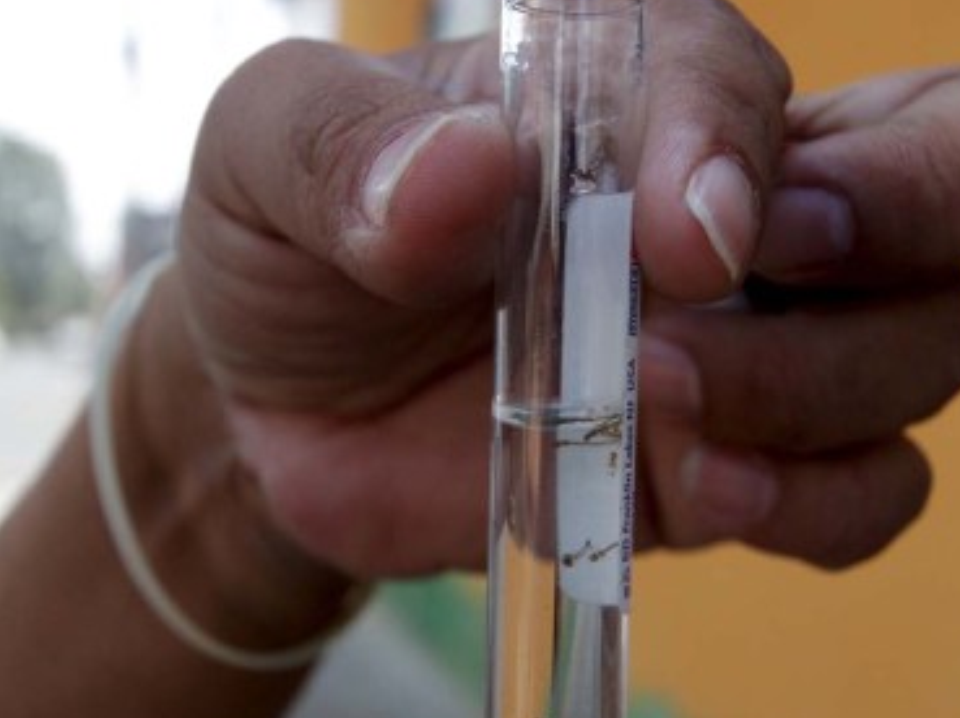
the white paper strip in tube seen at (594, 401) len (centimeters): 4
